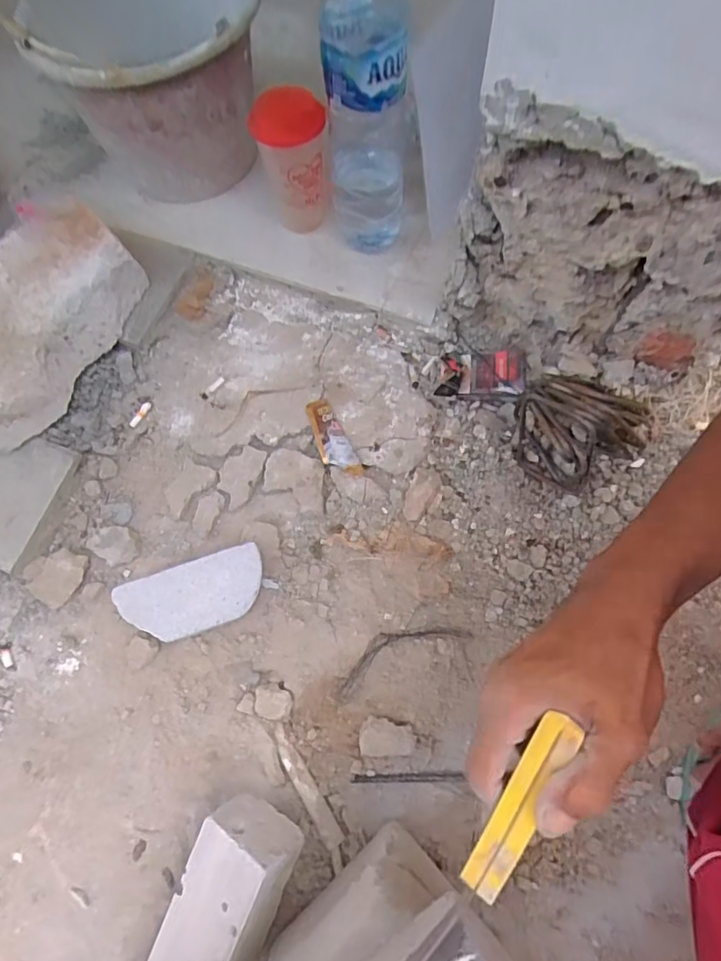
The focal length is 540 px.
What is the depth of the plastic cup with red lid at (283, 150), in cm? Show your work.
Edge pixels: (290, 85), (292, 231)
Actual span ≈ 17.5 cm
Span in pixels = √((292 - 290)² + (231 - 85)²) = 146 px
Depth = focal length × actual span / span in pixels = 540 × 17.5 / 146 = 64.7 cm
